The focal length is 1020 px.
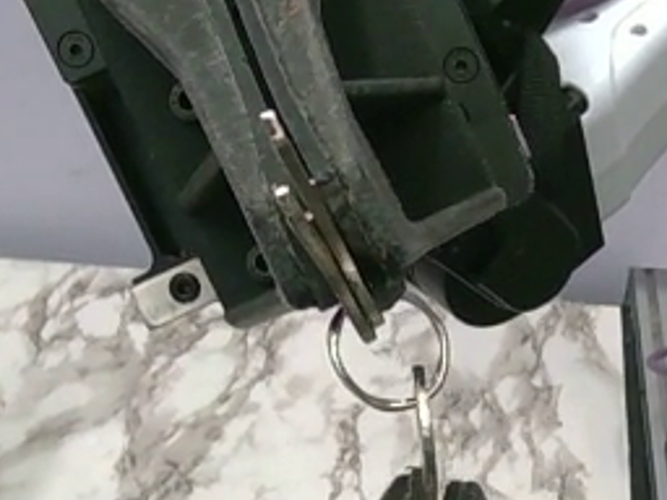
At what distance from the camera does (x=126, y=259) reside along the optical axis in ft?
3.221

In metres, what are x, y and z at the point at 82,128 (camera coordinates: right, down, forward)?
(-0.208, -0.099, 0.916)

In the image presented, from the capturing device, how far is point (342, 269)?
10.9cm

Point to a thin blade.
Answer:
[423, 441]

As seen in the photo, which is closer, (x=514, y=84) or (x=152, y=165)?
(x=152, y=165)

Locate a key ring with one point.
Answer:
(389, 360)

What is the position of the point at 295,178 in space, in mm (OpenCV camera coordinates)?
(-4, -7, 112)

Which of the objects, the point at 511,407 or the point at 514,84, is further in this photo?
the point at 511,407

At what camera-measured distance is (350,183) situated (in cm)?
11.0

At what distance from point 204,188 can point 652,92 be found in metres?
0.210

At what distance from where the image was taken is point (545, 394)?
2.552 feet

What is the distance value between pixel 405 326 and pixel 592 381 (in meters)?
0.161

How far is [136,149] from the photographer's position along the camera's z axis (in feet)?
0.651

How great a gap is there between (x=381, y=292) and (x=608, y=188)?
0.246 meters

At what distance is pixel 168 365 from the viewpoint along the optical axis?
82.8 centimetres

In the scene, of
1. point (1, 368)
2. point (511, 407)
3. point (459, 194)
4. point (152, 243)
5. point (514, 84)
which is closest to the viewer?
point (459, 194)

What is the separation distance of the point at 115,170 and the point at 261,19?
0.241ft

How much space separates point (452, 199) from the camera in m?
0.179

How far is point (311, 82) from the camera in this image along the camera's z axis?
123 mm
